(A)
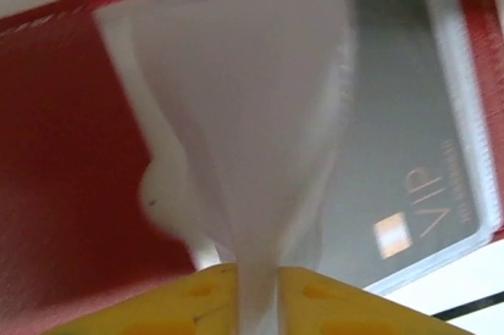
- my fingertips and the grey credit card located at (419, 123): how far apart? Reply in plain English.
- The distance separating the grey credit card located at (419, 123) from the fingertips is 6.8 cm.
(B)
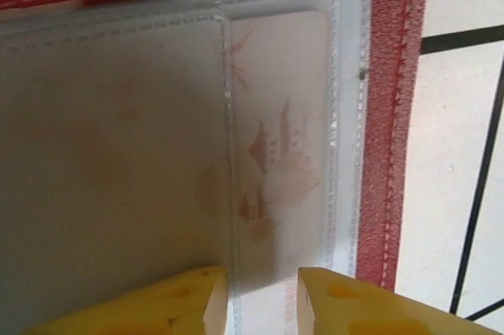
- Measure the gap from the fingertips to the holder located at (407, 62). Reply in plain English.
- The holder located at (407, 62) sits 5.3 cm from the gripper's fingertips.
